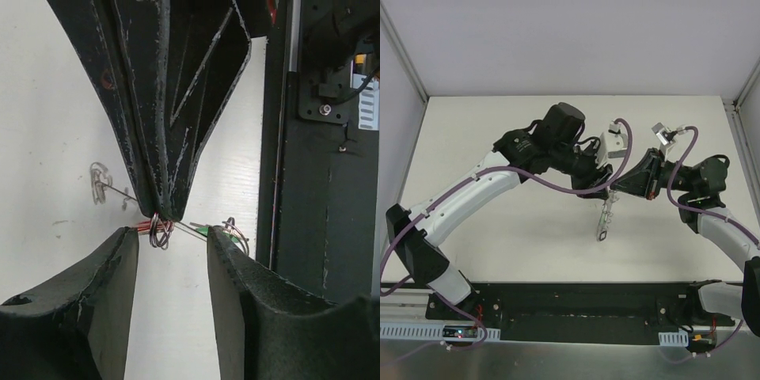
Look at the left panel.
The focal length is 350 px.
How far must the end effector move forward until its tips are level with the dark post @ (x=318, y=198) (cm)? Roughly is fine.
19 cm
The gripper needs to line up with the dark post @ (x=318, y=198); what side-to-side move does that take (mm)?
right: 182 mm
